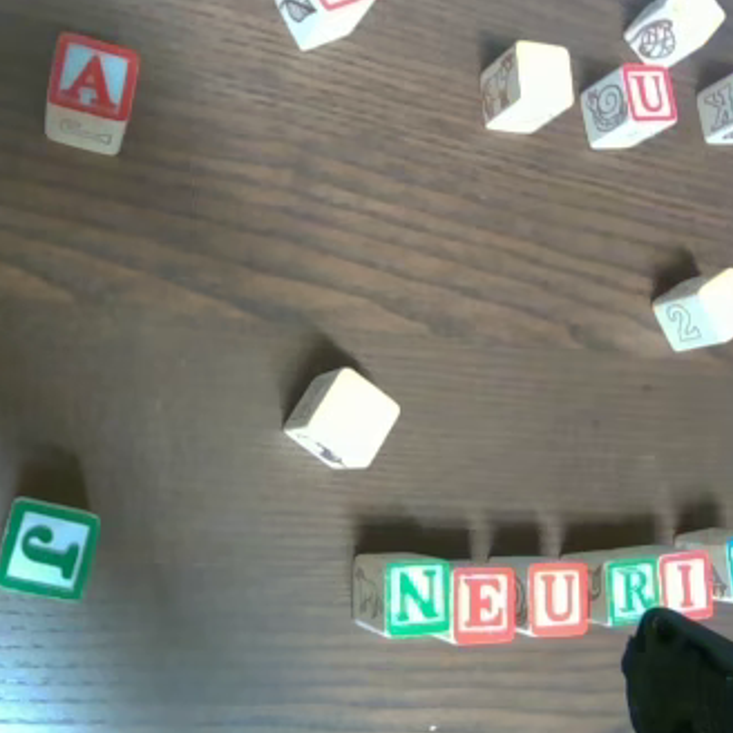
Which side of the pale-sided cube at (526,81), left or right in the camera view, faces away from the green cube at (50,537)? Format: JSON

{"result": "right"}

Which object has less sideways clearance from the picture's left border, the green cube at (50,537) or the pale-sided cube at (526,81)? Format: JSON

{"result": "the green cube"}

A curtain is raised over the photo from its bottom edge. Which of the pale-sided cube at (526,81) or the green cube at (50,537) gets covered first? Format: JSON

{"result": "the green cube"}

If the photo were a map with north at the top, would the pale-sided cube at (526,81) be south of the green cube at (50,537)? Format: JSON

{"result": "no"}

